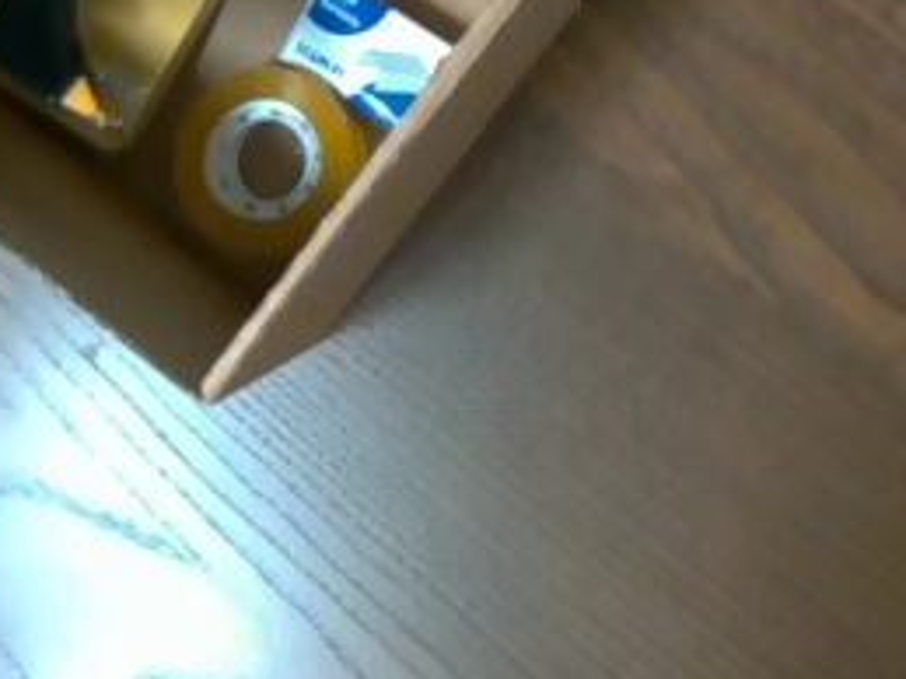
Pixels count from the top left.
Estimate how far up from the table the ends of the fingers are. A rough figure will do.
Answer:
Around 10 inches
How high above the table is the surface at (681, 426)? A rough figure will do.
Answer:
Around 0 inches
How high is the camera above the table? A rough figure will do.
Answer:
Around 14 inches
